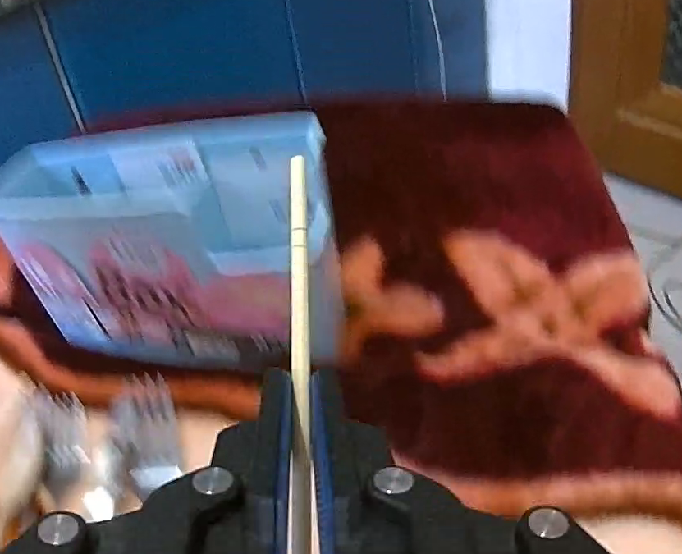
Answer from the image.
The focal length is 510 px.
Tell me the distance from the viewpoint to the point at (217, 11).
Options: 81.6 centimetres | 123.4 centimetres | 54.0 centimetres
-> 81.6 centimetres
What distance separates the point at (375, 503) from the camera?
Options: 7.2 centimetres | 3.8 centimetres
-> 7.2 centimetres
Is the point at (409, 419) nearer to the point the photo was taken from than the point at (157, 373)?
Options: No | Yes
-> Yes
Estimate how far from the lens the point at (597, 125) is.
Options: 127.0 centimetres | 60.2 centimetres
-> 127.0 centimetres
Tell me how far into the scene the point at (128, 180) sits, measured from the camera.
Options: 45.3 centimetres | 26.9 centimetres
-> 26.9 centimetres
Calculate the distance from the point at (157, 373) to the point at (305, 89).
Options: 91.0 centimetres | 51.8 centimetres
-> 91.0 centimetres
From this vantage point, how far off is the point at (305, 89)?
Options: 258.0 centimetres | 404.8 centimetres | 104.9 centimetres | 164.5 centimetres
-> 104.9 centimetres
